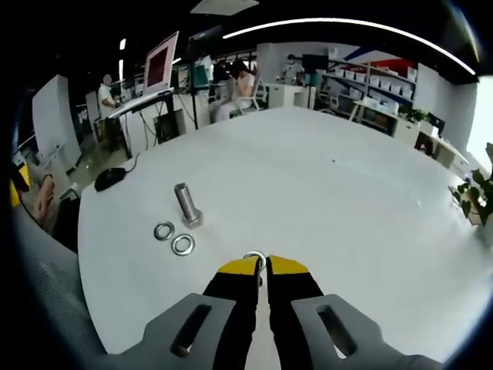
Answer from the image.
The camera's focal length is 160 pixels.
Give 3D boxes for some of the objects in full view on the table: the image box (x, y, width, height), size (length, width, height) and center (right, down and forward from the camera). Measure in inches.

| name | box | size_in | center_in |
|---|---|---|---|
| silver metal bolt | [174, 183, 29, 47] | [1.2, 0.8, 2.6] | [-3.2, 1.3, 8.5] |

